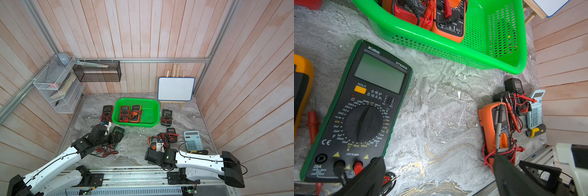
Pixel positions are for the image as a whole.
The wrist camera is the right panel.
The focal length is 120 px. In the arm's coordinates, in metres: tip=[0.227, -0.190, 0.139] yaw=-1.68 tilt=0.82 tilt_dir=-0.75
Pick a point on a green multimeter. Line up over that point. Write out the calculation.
Green multimeter: pixel (360, 114)
Where the gripper would land: (399, 136)
Offset right in the picture ~ -0.058 m
Offset up in the picture ~ 0.036 m
Picture right, in the arm's axes = (cos(yaw), sin(yaw)) = (cos(-1.68), sin(-1.68)) = (-0.109, -0.994)
Picture up, in the arm's axes = (-sin(yaw), cos(yaw)) = (0.994, -0.109)
Move = offset right * picture right + offset up * picture up = -0.058 * (-0.109, -0.994) + 0.036 * (0.994, -0.109) = (0.042, 0.054) m
Goal = tip + move = (0.227, -0.190) + (0.042, 0.054) = (0.269, -0.136) m
Length of the move = sqrt(0.042**2 + 0.054**2) = 0.068 m
Lined up already (within 0.02 m)? 0.068 >= 0.02, so no
